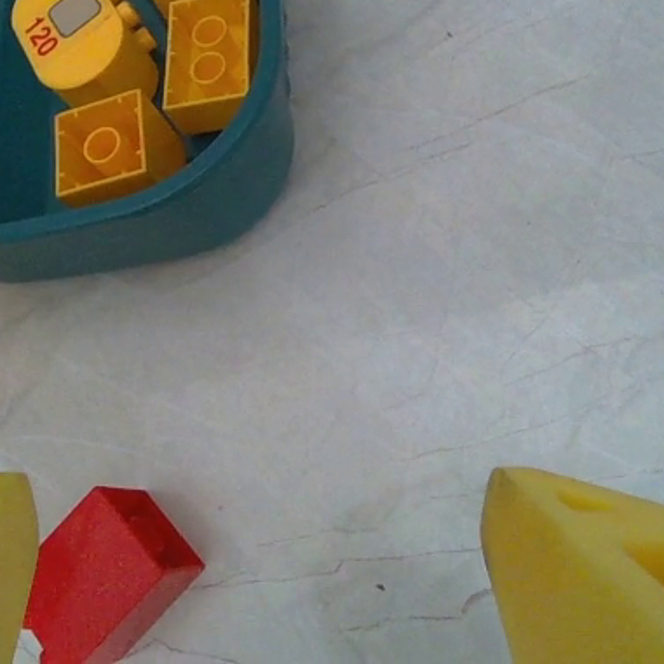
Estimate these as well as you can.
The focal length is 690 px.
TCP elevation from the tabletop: 0.118 m.
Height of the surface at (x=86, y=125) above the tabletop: 0.041 m.
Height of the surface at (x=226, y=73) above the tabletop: 0.023 m.
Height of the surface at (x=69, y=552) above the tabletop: 0.031 m.
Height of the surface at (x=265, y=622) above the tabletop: 0.000 m.
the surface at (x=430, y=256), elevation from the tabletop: 0.000 m.
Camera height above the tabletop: 0.212 m.
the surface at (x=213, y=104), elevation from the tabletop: 0.025 m.
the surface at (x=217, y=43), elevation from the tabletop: 0.025 m.
